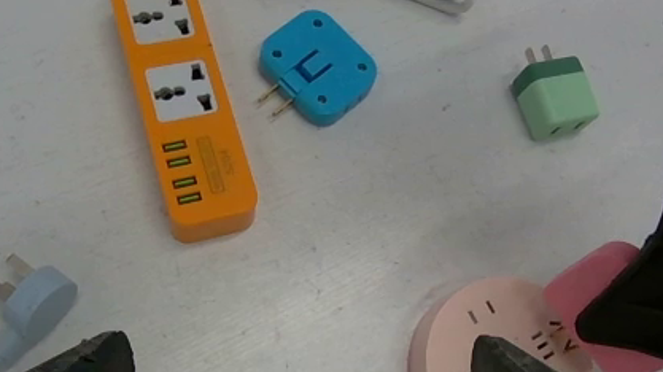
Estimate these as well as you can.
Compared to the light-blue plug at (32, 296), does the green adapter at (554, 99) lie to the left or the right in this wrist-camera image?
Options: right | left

right

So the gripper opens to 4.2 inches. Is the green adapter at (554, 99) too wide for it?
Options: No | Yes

No

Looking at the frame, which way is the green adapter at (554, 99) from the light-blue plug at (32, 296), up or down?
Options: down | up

up

